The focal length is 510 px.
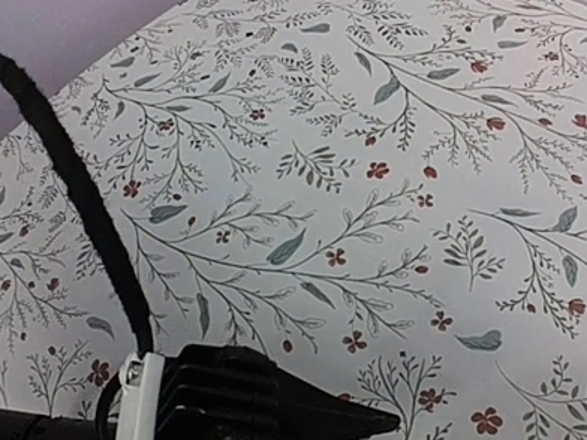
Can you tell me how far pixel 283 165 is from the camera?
0.401 metres

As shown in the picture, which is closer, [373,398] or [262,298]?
[373,398]

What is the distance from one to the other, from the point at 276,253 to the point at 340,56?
22.0 centimetres

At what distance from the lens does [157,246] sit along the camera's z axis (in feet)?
1.256

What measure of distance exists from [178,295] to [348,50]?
0.282 m

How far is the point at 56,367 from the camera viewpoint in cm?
34.0

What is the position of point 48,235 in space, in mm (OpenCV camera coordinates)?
(-217, 12, 419)

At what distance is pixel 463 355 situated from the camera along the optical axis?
0.282 meters

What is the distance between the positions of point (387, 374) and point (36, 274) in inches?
11.73

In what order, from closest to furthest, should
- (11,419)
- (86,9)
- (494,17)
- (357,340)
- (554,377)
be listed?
1. (11,419)
2. (554,377)
3. (357,340)
4. (494,17)
5. (86,9)

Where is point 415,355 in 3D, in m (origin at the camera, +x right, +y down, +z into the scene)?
(0.072, 0.080, 0.289)

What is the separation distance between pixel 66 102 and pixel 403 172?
394 mm

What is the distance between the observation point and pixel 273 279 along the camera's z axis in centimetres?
34.2

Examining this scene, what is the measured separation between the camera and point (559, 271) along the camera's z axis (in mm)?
297

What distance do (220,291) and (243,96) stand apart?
0.200 meters

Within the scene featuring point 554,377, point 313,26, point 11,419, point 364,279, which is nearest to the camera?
point 11,419

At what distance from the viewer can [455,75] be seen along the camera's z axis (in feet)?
1.385

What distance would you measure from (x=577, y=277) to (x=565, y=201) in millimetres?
62

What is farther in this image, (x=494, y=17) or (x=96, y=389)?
(x=494, y=17)

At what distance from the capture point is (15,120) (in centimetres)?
57.1

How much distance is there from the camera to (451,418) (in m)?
0.262

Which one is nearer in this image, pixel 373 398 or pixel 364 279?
pixel 373 398

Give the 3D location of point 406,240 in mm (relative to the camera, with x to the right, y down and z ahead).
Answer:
(76, 13, 337)
